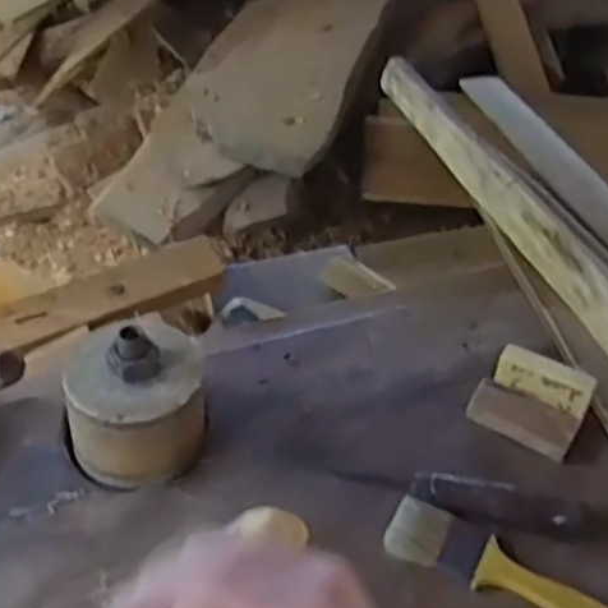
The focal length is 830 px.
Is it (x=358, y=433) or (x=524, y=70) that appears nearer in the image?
(x=358, y=433)

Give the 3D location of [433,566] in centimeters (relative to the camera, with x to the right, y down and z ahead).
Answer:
(8.7, 17.7, 56.9)

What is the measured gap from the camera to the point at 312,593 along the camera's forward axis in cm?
37.7

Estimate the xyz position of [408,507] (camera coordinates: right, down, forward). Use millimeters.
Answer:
(74, 145, 598)

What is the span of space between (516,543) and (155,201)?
1.341 m

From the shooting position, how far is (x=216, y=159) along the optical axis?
1.858m

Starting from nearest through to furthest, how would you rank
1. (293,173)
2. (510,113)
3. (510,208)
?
(510,208), (510,113), (293,173)

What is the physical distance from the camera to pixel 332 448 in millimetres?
646

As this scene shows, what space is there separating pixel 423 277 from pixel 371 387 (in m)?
1.219

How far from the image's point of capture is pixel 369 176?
6.598 ft

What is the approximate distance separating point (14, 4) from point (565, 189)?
1.577m

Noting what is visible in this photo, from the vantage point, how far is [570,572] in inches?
23.02

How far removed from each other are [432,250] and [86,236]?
2.829 ft

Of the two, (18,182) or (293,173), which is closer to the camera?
(293,173)

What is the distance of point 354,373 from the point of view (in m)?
0.708

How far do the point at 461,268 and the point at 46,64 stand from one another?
52.21 inches

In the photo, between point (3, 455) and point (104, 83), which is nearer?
point (3, 455)

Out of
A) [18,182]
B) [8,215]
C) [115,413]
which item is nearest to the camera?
[115,413]

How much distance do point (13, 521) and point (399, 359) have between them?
337 millimetres

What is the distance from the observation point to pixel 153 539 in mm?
582

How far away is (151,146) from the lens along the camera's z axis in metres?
1.842

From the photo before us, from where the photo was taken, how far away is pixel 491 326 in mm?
760

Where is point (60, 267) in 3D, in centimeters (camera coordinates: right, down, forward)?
(-61.3, -9.2, 207.5)
